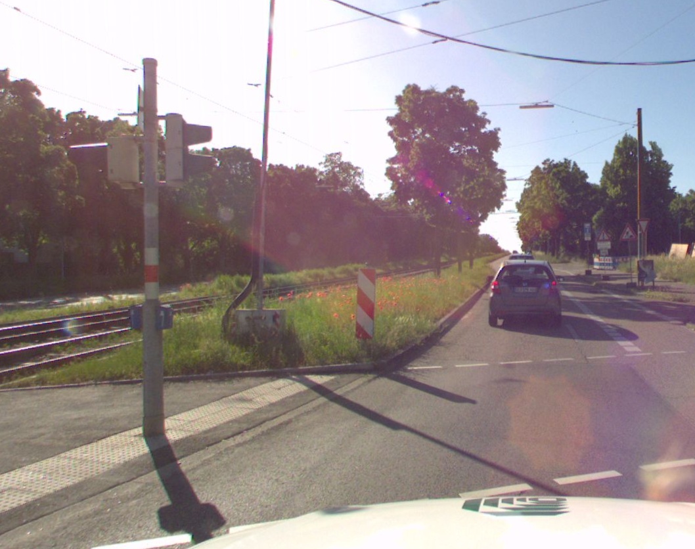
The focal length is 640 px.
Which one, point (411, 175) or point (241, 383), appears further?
point (411, 175)

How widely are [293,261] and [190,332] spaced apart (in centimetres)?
7003

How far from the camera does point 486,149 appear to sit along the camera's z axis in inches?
1091

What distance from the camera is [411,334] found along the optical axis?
442 inches

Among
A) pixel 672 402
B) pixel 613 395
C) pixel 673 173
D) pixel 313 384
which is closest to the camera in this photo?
pixel 672 402

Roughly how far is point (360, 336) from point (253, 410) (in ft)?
9.42

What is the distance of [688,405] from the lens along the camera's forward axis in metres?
6.16

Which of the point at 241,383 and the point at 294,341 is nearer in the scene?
the point at 241,383

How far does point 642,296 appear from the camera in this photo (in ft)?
75.7

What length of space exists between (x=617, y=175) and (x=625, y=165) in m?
1.61

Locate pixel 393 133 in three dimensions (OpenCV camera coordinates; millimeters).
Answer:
(2327, -6395, 29509)

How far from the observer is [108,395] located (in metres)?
8.12

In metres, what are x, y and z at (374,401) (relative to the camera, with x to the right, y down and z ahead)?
(0.35, 1.38, 7.18)

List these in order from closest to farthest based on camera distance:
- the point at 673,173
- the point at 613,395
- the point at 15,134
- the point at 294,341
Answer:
the point at 613,395, the point at 294,341, the point at 15,134, the point at 673,173

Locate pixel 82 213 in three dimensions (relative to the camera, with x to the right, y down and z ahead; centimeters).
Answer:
(-1803, -440, 5191)

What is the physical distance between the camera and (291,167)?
7940 cm

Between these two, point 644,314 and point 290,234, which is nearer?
point 644,314

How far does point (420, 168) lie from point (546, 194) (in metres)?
52.0

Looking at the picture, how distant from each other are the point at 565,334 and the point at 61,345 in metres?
9.43

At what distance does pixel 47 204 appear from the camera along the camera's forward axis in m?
39.5

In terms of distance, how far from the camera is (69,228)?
51743 millimetres

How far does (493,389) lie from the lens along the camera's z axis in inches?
294

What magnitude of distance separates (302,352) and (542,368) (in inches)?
136
